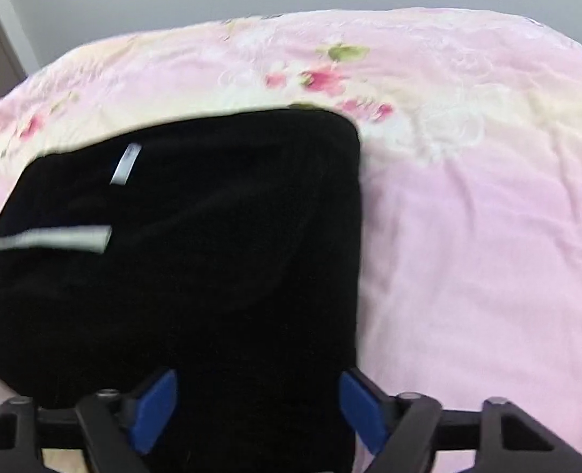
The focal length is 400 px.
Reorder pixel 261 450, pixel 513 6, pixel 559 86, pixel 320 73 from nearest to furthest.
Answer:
pixel 261 450 < pixel 559 86 < pixel 320 73 < pixel 513 6

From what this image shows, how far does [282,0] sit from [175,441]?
1837mm

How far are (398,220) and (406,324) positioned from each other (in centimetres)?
7.6

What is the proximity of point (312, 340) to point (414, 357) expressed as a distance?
53 mm

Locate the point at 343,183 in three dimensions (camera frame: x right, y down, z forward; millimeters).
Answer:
(33, -33, 246)

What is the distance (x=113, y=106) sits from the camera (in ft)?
1.816

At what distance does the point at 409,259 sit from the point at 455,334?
0.054 m

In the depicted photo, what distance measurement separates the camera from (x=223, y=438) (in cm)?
14.3

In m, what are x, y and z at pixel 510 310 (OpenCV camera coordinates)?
(0.115, 0.035, 0.182)

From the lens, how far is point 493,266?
20.5 cm

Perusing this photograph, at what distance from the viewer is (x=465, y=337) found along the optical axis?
17.8cm

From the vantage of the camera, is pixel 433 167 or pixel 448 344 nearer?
pixel 448 344

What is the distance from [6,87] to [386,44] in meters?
3.060

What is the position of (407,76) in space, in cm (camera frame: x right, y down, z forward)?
(12.6, -17.5, 39.5)

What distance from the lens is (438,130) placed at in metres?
0.310

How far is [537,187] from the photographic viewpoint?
0.242 metres

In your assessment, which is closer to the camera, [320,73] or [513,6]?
[320,73]

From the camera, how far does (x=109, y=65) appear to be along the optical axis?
79.1cm

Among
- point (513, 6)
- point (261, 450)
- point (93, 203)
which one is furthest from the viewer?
point (513, 6)

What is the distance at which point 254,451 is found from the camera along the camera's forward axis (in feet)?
0.455

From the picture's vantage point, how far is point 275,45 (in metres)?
0.556

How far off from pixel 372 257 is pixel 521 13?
163.4cm

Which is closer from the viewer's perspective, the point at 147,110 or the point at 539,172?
the point at 539,172
